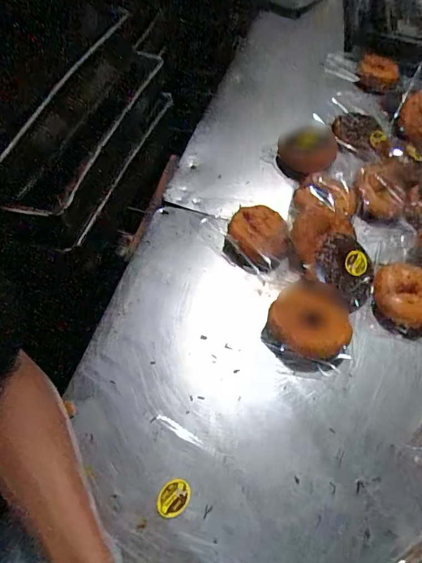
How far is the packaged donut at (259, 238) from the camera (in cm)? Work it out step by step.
Edges: (259, 204), (259, 272)
Physical size ≈ 10.3 cm
Apparent size = 272 - 204 = 68 px
Focal length ≈ 430 px
Distance = focal length · physical size / apparent size = 430 · 10.3 / 68 = 65.1 cm
